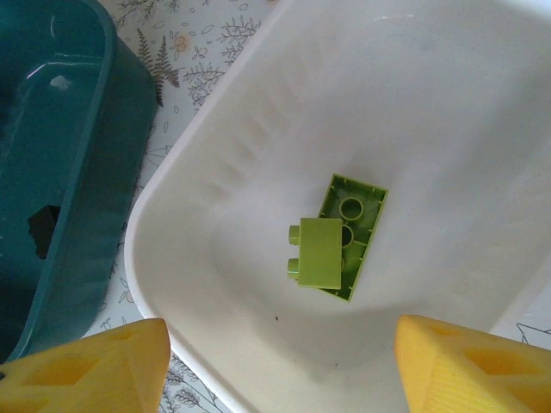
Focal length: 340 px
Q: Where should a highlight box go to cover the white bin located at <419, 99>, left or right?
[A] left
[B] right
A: B
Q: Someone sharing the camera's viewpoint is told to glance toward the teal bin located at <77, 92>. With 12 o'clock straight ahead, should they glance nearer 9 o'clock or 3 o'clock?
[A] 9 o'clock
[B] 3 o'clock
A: A
